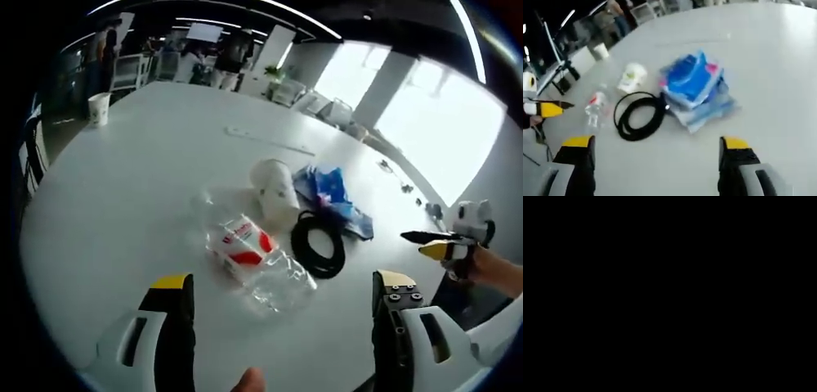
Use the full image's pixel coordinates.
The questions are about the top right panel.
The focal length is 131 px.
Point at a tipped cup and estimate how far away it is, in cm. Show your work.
Pixel: (633, 77)
Edge pixels: (623, 74), (642, 84)
Size in pixels = sqrt((642 - 623)**2 + (84 - 74)**2) = 21 px
True size ~ 5.5 cm
Depth = focal length * true size / size in pixels = 131 * 5.5 / 21 = 34.3 cm
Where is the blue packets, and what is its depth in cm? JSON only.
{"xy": [696, 86], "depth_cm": 25.0}
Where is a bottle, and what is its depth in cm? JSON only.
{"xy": [596, 106], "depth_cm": 29.3}
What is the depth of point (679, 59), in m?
0.34
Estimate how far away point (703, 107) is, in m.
0.21
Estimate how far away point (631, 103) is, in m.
0.31
